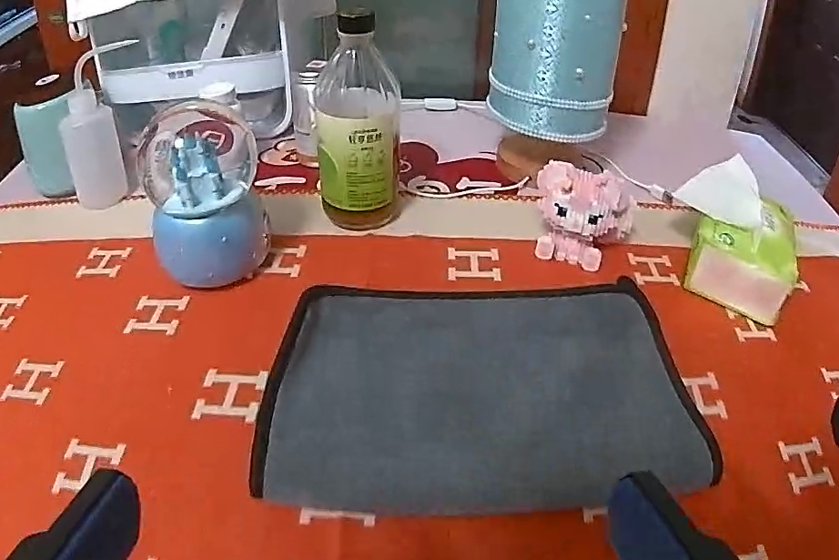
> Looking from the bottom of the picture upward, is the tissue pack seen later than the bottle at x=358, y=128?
no
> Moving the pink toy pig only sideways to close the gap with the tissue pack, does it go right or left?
right
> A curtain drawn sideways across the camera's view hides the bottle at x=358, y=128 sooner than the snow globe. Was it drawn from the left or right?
right
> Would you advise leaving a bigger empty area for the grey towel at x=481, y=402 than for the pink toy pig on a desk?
yes
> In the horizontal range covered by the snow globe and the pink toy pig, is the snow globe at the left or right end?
left
